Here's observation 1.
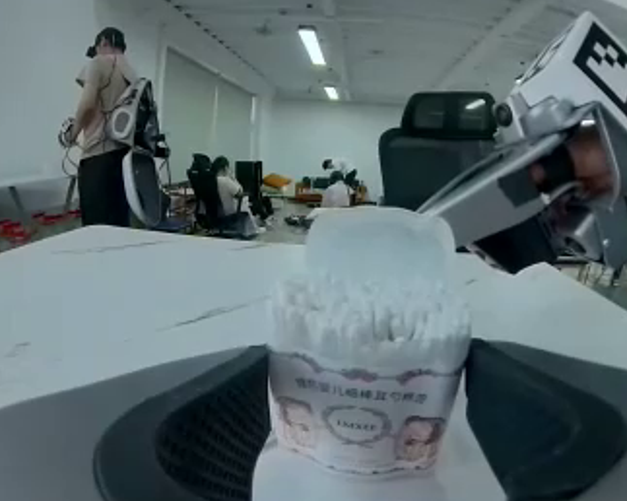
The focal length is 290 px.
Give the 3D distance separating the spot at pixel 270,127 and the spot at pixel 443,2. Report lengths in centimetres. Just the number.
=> 339
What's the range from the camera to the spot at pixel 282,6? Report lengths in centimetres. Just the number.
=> 252
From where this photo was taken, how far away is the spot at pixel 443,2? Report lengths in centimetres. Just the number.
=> 204
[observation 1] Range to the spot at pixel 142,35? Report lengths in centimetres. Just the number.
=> 234
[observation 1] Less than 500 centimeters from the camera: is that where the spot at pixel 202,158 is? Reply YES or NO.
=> YES
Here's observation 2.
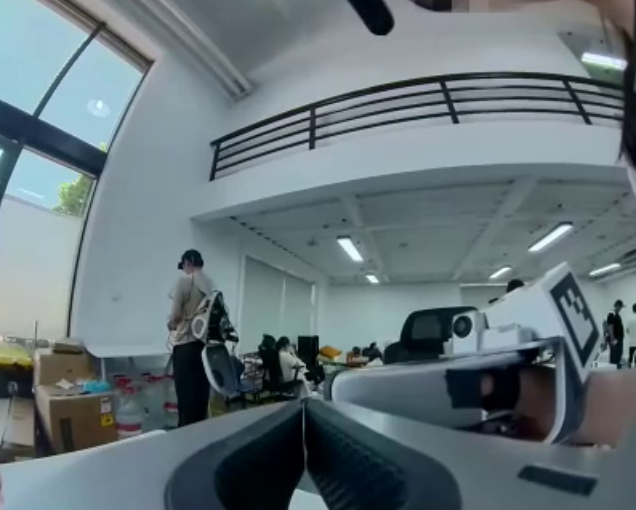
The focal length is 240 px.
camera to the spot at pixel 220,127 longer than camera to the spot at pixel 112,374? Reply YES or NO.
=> YES
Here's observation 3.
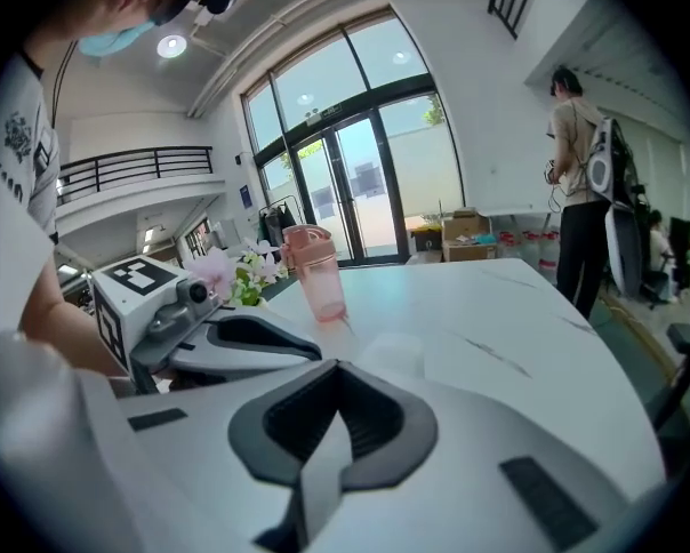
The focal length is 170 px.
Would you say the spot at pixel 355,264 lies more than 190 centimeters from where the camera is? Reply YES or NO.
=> YES
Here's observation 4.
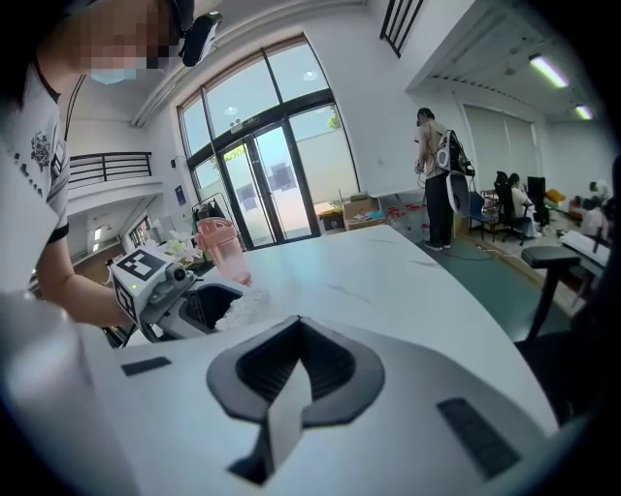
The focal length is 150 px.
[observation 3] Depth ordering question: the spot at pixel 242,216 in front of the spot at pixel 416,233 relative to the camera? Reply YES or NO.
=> NO
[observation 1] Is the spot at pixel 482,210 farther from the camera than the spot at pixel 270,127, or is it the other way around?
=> spot at pixel 270,127
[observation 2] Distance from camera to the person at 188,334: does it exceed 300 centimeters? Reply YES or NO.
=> NO
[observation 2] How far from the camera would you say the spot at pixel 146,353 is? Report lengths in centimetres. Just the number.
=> 155
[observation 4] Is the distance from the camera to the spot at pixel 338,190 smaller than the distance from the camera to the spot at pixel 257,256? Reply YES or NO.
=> NO
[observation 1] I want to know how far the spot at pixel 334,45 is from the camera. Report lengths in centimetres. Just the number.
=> 325
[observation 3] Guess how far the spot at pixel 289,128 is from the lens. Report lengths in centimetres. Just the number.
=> 243
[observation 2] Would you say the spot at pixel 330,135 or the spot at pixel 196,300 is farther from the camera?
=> spot at pixel 330,135
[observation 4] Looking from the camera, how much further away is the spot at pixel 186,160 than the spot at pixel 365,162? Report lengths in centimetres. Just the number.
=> 67
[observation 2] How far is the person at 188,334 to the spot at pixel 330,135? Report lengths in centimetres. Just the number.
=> 238
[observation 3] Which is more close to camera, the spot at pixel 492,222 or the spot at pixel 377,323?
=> spot at pixel 377,323
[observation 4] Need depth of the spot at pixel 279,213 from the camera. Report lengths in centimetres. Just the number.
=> 285
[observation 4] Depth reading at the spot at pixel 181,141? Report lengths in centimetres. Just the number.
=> 240
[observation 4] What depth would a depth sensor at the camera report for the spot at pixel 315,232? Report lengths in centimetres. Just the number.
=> 281
